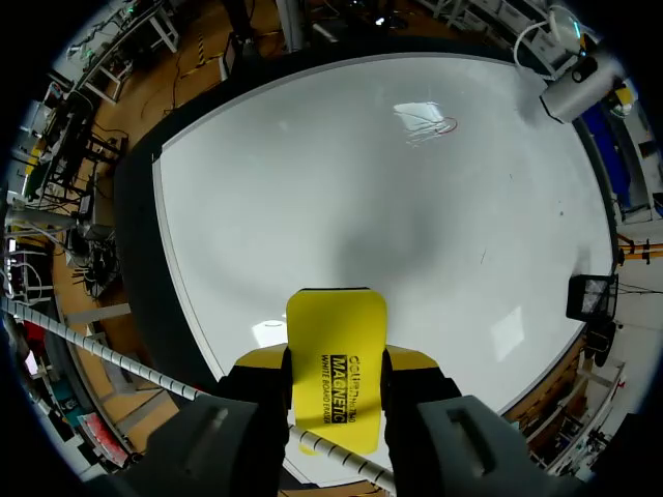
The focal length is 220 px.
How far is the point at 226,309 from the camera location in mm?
209

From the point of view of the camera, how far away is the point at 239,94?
0.220m

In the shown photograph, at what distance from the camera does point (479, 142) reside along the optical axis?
213 millimetres

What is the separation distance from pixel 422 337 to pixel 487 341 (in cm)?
9.6

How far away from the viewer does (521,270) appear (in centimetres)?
20.8

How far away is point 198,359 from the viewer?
20.8 centimetres

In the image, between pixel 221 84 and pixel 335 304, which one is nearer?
pixel 335 304

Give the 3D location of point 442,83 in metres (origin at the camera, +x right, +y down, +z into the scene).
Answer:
(0.154, -0.248, 0.217)

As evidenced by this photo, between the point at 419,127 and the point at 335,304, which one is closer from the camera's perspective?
the point at 335,304

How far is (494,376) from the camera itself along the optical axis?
0.203 m

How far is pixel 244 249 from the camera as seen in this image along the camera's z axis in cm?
21.1

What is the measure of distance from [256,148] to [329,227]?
12.6 centimetres

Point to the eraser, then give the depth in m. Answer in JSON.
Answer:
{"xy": [336, 331], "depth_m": 0.094}

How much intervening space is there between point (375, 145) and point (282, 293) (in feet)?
0.603

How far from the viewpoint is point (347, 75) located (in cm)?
21.8

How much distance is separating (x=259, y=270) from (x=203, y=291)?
7.6 cm

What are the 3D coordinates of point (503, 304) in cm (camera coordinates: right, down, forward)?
(20.7, 6.4, 20.7)
